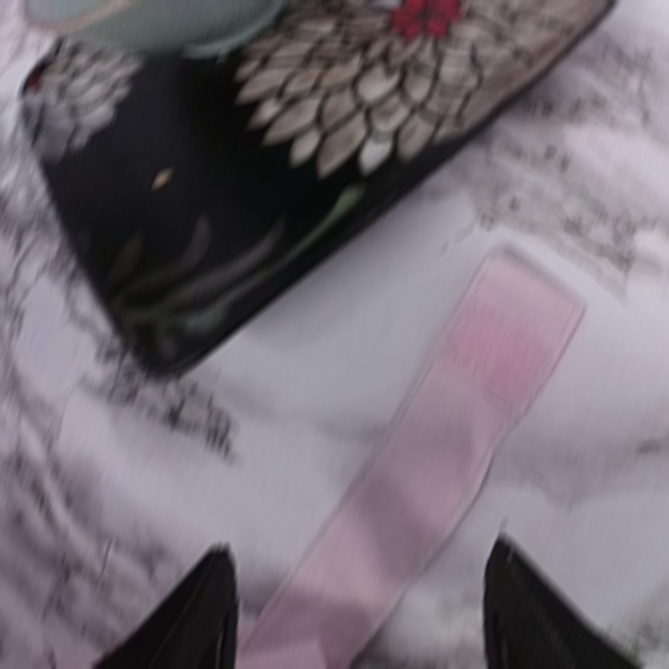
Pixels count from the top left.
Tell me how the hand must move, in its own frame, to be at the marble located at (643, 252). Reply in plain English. You'd move 81 mm to the right, 56 mm up and 53 mm forward.
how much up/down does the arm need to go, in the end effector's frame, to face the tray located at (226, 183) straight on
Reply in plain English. 67 mm up relative to the gripper axis.
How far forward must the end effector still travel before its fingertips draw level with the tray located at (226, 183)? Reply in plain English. 90 mm.
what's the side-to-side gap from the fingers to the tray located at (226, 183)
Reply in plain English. My estimate is 41 mm to the left.
